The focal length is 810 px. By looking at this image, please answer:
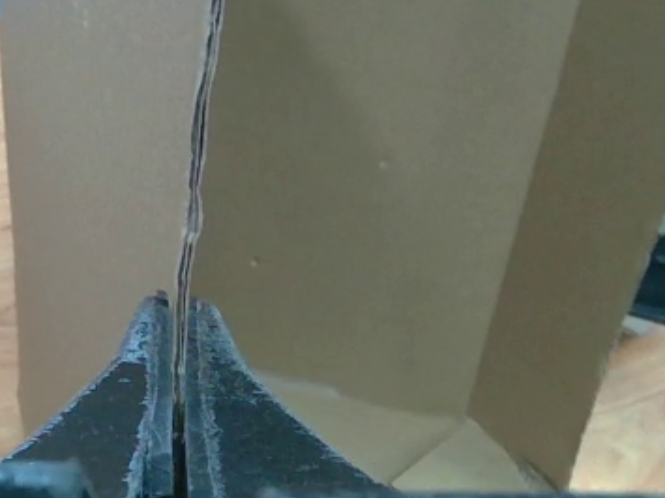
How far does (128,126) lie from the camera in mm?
158

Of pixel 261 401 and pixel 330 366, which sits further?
pixel 330 366

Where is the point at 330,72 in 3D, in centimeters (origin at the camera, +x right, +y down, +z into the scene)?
(-0.1, -6.0, 27.6)

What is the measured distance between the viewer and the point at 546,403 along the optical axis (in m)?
0.356

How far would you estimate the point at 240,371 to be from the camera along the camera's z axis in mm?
109

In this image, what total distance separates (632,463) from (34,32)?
40.8 centimetres

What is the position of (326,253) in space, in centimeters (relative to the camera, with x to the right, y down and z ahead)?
(-0.3, 0.2, 31.7)

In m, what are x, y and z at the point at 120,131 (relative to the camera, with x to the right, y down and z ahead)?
(-0.043, -0.024, 0.160)

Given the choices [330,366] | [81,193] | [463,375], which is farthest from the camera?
[463,375]

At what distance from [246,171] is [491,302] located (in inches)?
5.03

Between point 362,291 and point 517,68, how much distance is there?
10.3 centimetres

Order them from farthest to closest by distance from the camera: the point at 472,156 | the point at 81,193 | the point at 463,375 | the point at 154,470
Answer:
1. the point at 463,375
2. the point at 472,156
3. the point at 81,193
4. the point at 154,470

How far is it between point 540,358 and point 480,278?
41 millimetres

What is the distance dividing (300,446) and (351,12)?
0.205m

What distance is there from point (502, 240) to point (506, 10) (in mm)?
95

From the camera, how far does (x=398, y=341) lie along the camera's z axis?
1.159 feet

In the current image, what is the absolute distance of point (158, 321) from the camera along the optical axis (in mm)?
128

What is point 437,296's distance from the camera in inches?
13.60

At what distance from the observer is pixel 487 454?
381 mm

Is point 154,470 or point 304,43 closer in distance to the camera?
point 154,470

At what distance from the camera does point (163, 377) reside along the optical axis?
0.105 m

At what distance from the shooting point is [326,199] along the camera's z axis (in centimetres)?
30.4
